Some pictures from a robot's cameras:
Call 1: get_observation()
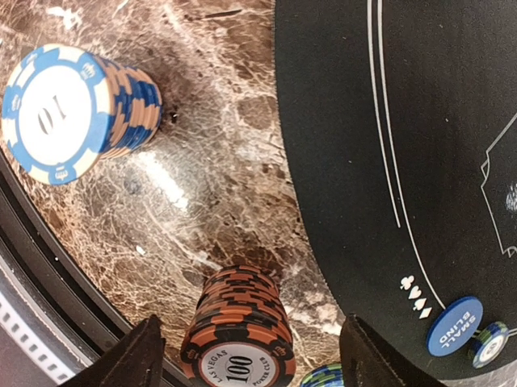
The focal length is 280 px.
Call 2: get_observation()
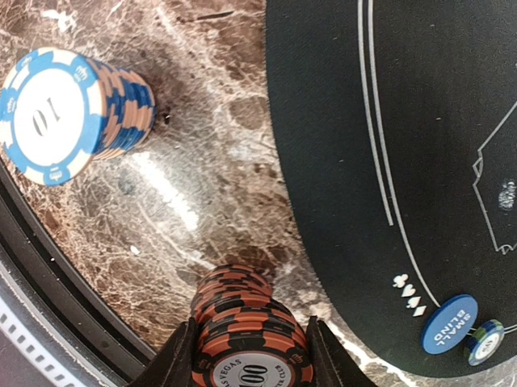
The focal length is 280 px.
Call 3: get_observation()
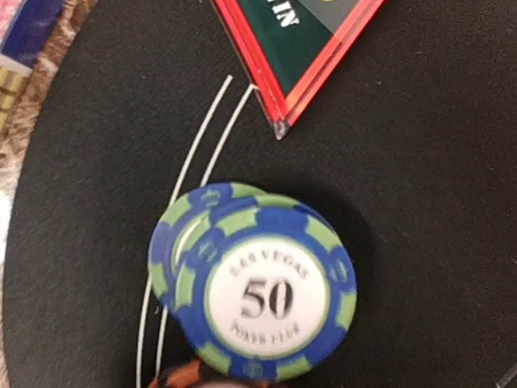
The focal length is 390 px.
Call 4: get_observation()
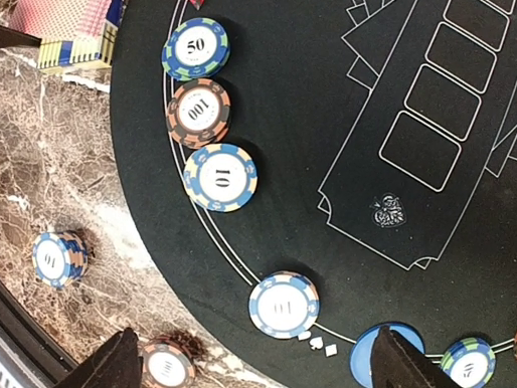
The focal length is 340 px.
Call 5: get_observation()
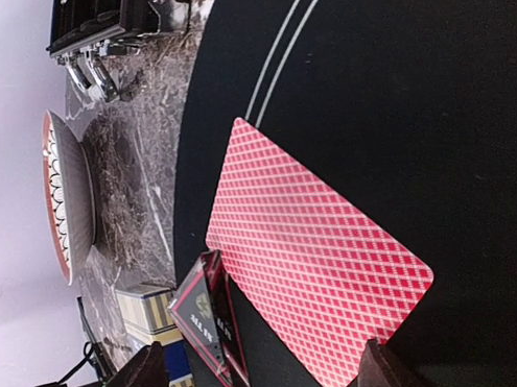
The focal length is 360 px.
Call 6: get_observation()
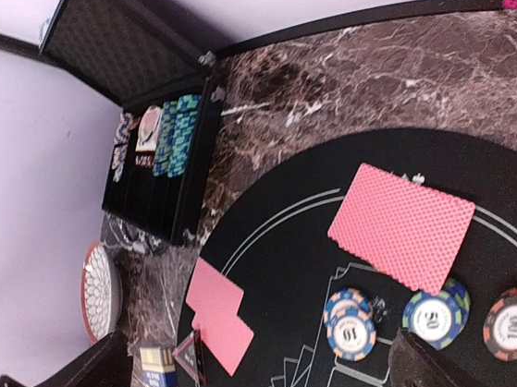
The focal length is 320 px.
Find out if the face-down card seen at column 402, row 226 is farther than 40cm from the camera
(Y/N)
N.
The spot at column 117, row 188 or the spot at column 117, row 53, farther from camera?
The spot at column 117, row 188.
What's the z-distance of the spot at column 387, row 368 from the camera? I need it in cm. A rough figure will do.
Roughly 19cm.
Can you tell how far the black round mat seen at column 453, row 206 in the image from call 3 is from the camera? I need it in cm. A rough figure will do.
Roughly 10cm.
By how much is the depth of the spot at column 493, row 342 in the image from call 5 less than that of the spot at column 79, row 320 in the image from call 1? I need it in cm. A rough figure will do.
7cm.
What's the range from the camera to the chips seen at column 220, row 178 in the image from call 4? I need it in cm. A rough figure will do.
Roughly 20cm.
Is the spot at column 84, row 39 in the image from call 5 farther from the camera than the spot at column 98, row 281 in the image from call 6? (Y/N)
N.
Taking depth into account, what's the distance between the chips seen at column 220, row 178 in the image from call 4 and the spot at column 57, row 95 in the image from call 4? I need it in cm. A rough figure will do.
Roughly 16cm.
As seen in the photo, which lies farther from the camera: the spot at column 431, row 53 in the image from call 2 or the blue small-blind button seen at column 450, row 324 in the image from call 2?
The blue small-blind button seen at column 450, row 324 in the image from call 2.
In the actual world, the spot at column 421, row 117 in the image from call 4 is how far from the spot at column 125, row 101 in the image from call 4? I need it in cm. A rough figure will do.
Roughly 20cm.
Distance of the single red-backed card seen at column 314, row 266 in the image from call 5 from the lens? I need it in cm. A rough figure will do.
Roughly 11cm.
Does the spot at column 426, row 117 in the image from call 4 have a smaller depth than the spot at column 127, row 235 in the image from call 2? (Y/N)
N.
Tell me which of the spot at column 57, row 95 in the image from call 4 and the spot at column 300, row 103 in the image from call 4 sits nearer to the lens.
The spot at column 300, row 103 in the image from call 4.
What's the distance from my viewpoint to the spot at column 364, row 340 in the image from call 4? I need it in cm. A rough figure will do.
Roughly 20cm.
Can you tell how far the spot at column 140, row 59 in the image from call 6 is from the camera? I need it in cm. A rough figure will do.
Roughly 40cm.
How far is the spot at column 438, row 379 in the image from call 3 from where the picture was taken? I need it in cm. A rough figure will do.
Roughly 10cm.
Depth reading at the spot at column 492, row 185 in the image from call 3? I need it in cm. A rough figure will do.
Roughly 10cm.
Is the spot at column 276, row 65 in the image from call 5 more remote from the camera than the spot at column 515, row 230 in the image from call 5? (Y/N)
Y.
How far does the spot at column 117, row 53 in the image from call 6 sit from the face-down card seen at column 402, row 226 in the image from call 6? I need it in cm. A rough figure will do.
Roughly 43cm.
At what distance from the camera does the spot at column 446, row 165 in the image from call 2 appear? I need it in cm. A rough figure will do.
Roughly 12cm.
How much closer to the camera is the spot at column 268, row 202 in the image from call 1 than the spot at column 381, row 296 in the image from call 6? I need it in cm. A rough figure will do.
8cm.
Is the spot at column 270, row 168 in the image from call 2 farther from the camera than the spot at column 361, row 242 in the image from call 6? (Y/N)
N.
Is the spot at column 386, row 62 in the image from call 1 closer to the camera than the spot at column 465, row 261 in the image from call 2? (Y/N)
Y.
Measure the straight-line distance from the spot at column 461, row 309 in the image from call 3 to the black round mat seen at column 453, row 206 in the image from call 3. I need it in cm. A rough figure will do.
Roughly 3cm.
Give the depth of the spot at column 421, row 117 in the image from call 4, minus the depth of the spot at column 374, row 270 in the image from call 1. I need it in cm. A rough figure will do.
6cm.
